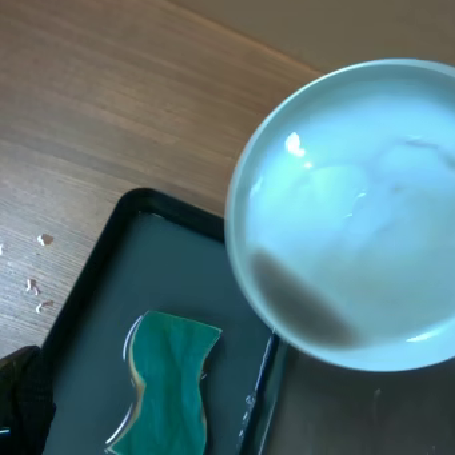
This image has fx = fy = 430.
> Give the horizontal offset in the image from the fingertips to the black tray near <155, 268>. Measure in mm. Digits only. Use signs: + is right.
-105
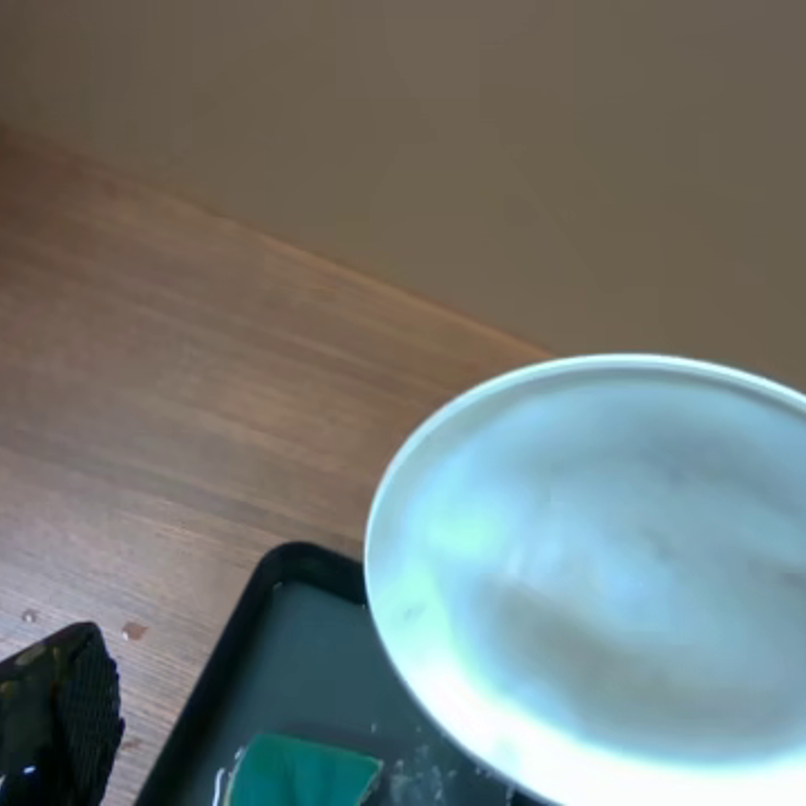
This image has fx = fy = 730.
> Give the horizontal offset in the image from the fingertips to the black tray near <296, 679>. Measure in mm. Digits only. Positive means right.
-103
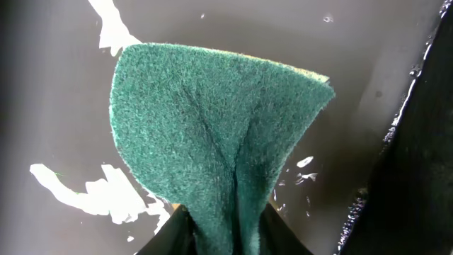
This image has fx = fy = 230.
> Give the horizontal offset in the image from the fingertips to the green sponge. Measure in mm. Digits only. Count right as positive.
-3
